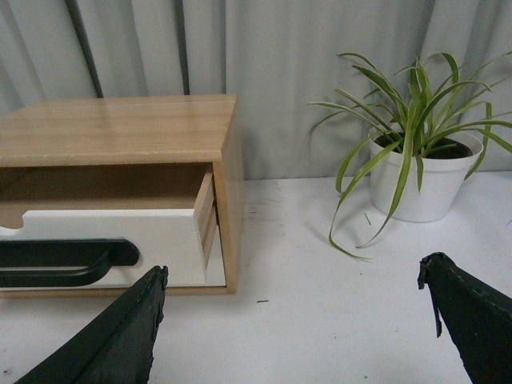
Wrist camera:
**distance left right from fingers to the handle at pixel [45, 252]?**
Estimate: 182 mm left.

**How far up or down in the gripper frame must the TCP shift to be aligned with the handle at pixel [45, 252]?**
It's 101 mm down.

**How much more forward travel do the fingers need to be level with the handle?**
125 mm more.

